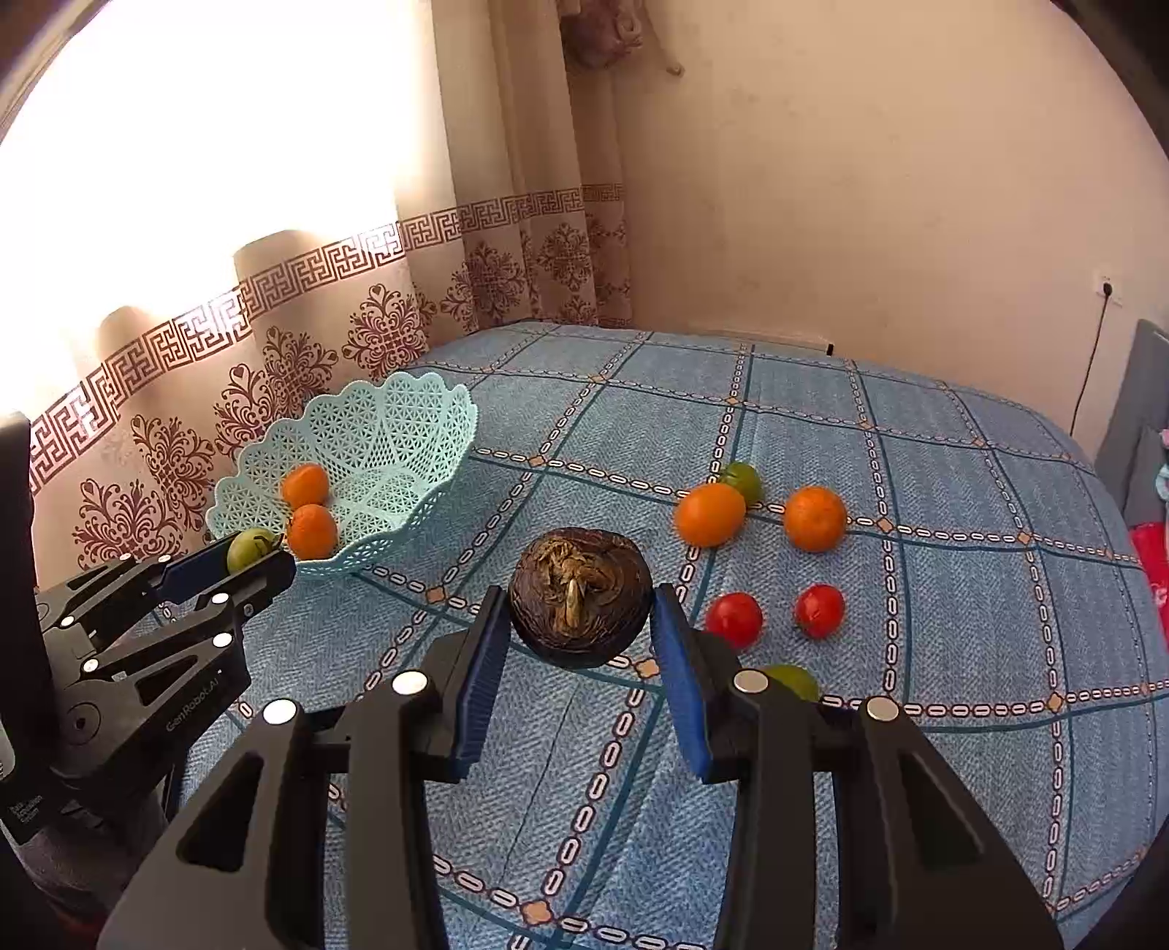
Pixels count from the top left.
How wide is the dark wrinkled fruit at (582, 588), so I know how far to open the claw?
1.5 in.
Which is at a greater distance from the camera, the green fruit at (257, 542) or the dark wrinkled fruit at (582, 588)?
The green fruit.
